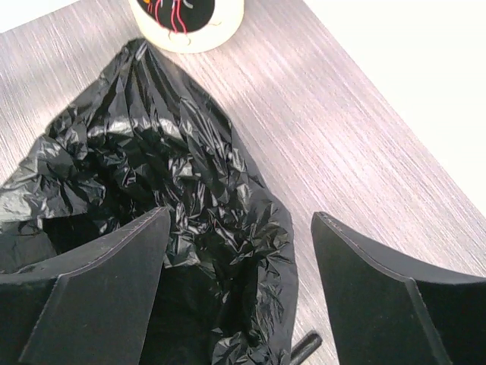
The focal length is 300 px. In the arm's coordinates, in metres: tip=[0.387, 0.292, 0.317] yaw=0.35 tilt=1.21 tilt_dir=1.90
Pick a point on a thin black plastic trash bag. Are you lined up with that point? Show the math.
Thin black plastic trash bag: at (144, 141)
Where the gripper would land if lowered vertically: (234, 246)
Error right in the picture ~ -0.069 m
Error up in the picture ~ 0.069 m
Picture right, in the arm's axes = (cos(yaw), sin(yaw)) = (cos(0.35), sin(0.35)) = (0.939, 0.343)
Picture up, in the arm's axes = (-sin(yaw), cos(yaw)) = (-0.343, 0.939)
Move = error right * picture right + error up * picture up = -0.069 * (0.939, 0.343) + 0.069 * (-0.343, 0.939) = (-0.088, 0.041) m
New position = tip + move = (0.387, 0.292) + (-0.088, 0.041) = (0.299, 0.333) m
Distance to move = sqrt((-0.088)**2 + 0.041**2) = 0.097 m
Lined up (within 0.02 m)? 0.097 >= 0.02, so no
